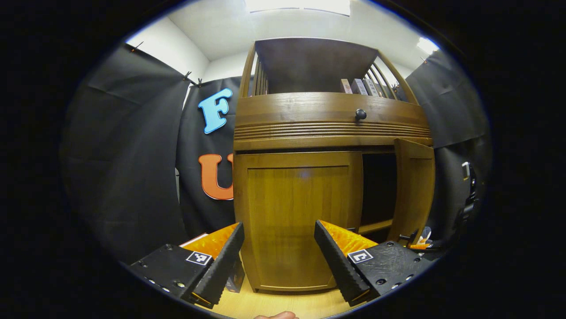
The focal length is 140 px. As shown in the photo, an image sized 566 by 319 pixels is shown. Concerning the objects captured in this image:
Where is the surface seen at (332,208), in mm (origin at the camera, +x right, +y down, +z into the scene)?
(99, 102, 249)

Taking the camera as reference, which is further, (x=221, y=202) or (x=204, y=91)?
(x=204, y=91)

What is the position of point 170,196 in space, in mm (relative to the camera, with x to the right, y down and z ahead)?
(-598, 209, 567)

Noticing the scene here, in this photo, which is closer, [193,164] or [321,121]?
[321,121]

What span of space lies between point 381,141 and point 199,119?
0.90 meters

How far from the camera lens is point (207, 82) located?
803mm

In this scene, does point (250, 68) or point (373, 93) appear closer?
point (250, 68)

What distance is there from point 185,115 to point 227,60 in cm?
142.0

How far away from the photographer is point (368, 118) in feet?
0.83

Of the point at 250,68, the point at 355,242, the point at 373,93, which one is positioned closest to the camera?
the point at 355,242

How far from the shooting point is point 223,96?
0.75 meters

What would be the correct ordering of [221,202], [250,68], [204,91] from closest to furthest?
[250,68], [221,202], [204,91]

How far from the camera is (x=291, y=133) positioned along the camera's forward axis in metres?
0.26

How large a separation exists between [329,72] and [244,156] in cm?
65.4

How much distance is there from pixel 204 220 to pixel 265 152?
2.276ft

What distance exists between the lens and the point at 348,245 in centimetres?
8.2

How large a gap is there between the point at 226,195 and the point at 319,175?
0.56m

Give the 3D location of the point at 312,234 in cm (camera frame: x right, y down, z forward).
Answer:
(6.2, 16.7, 24.9)

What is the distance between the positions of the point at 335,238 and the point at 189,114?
98.2 centimetres

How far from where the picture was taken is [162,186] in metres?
0.52

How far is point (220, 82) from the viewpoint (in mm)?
796

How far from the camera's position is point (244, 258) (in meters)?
0.25

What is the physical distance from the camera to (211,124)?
0.72 meters
